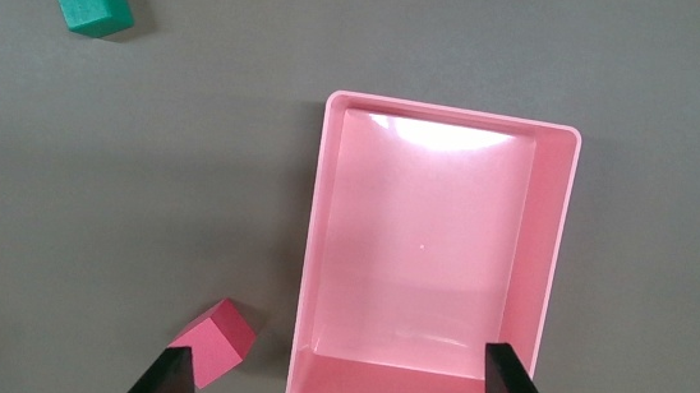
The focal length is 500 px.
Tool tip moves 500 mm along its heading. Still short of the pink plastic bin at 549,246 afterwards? nope
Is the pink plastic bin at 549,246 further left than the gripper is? nope
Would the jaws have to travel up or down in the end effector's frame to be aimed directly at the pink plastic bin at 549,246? down
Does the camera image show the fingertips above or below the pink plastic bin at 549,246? below
